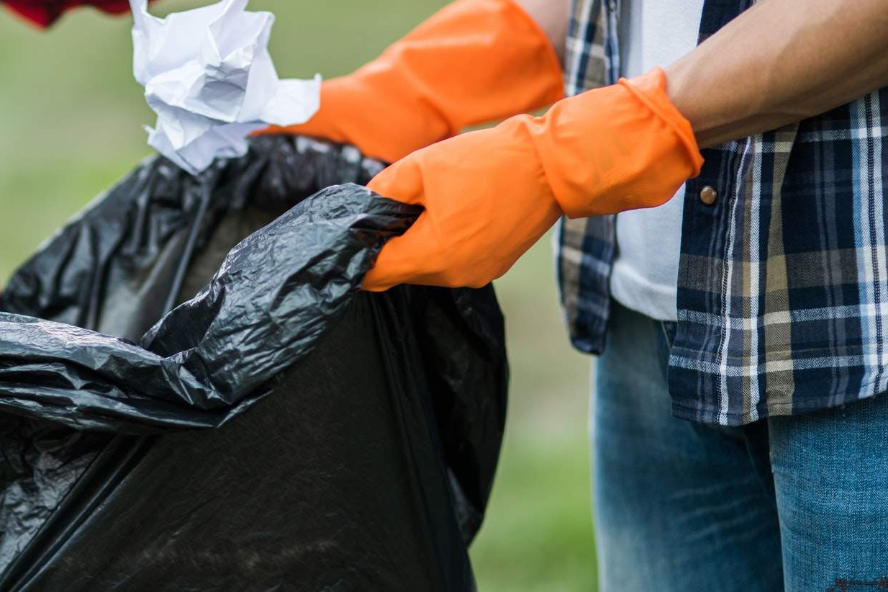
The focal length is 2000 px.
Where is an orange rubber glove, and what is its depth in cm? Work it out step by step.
Pixel: (533, 182)
Endpoints: (363, 280), (683, 119)
Size in pixels = sqrt((683 - 363)^2 + (280 - 119)^2) = 358 px
Real size ≈ 20.4 cm
Distance = focal length * real size / size in pixels = 2000 * 20.4 / 358 = 114.0 cm
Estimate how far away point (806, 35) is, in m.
1.095
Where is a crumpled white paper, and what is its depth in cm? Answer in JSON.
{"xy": [214, 75], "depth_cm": 125.0}
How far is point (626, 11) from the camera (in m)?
1.270
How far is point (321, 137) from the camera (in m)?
1.400
